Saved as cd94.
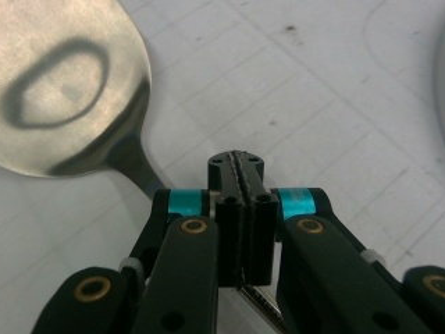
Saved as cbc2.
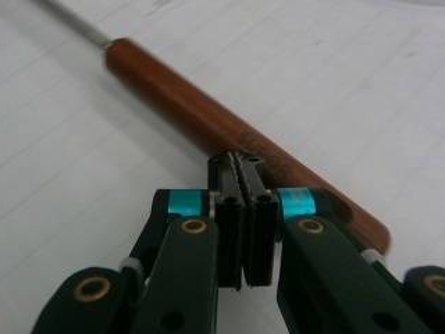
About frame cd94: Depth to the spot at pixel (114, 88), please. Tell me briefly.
The estimated depth of the spot at pixel (114, 88) from the camera is 0.128 m.

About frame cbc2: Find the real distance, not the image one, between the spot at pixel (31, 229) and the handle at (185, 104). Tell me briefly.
From the spot at pixel (31, 229) to the handle at (185, 104) it is 0.074 m.

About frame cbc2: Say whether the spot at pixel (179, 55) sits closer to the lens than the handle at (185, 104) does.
nope

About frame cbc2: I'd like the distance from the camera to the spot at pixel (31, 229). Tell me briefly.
The spot at pixel (31, 229) lies at roughly 0.106 m from the camera.

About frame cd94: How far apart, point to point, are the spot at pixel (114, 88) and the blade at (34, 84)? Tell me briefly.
The estimated distance from the blade at (34, 84) to the spot at pixel (114, 88) is 0.033 m.

